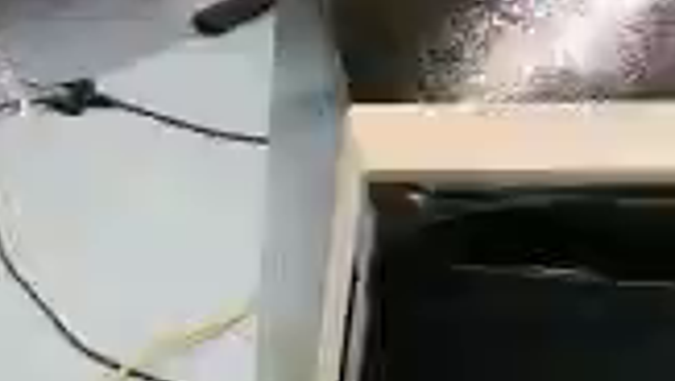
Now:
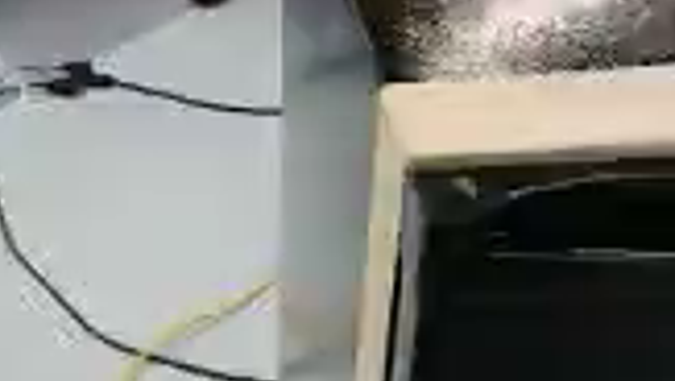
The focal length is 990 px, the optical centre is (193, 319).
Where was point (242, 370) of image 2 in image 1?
out of view
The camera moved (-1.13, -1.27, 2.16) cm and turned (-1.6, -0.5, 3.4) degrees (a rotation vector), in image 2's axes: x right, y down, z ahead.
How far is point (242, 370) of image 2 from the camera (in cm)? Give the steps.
Match in image 1: out of view, so can't triangulate
Estimated depth: about 135.6 cm
